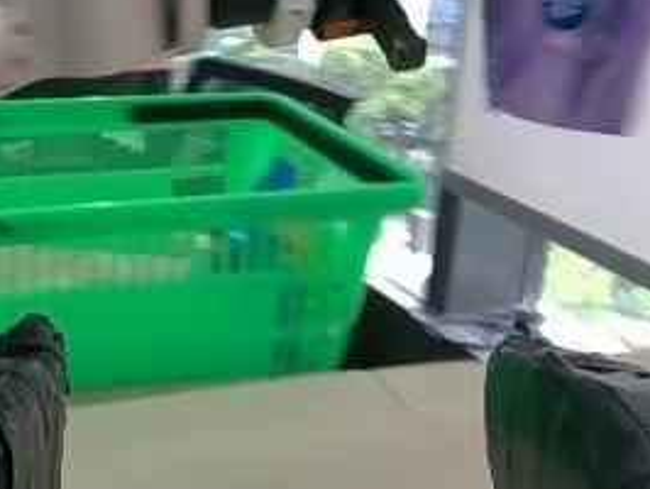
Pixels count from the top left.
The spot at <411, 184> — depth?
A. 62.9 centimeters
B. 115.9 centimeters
A
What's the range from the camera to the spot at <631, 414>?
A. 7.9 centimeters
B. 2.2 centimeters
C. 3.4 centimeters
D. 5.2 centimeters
A
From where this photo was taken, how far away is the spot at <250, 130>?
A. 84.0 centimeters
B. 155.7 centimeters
A
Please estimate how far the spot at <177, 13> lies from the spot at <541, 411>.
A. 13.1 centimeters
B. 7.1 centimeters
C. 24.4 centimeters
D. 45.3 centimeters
C
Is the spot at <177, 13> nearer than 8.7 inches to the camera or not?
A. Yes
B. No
B
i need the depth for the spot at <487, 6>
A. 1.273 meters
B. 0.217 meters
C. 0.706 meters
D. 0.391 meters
D
